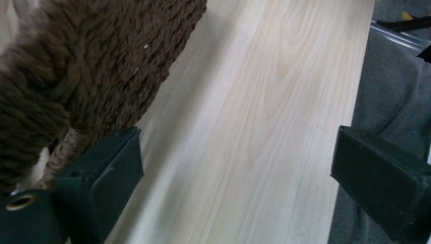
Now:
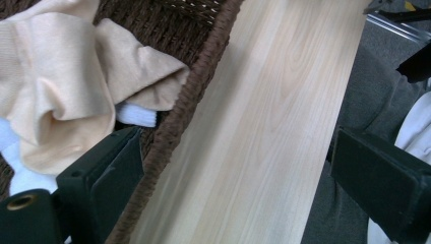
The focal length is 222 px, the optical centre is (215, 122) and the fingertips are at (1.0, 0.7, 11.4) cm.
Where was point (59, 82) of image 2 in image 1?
out of view
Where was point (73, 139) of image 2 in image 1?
out of view
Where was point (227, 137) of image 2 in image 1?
[204, 127]
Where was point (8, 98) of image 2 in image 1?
out of view
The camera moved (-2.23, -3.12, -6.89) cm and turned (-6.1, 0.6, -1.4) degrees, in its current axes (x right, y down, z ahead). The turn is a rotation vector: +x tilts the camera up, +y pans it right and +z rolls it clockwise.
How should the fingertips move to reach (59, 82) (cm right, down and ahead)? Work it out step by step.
Match in image 1: out of view, so can't triangulate
Depth by eye ≈ 16.4 cm
Right of the camera ≈ -11.7 cm
Down from the camera ≈ -3.0 cm
From the fingertips = (right, down, depth) - fingertips = (-11.7, -3.0, 16.4) - (1.0, 0.7, 11.4) = (-12.7, -3.7, 5.0) cm
Between the fingers? no
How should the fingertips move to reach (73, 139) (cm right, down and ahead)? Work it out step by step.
Match in image 1: out of view, so can't triangulate
Depth by eye ≈ 19.1 cm
Right of the camera ≈ -12.4 cm
Down from the camera ≈ 1.5 cm
From the fingertips = (right, down, depth) - fingertips = (-12.4, 1.5, 19.1) - (1.0, 0.7, 11.4) = (-13.4, 0.8, 7.7) cm
Between the fingers? no
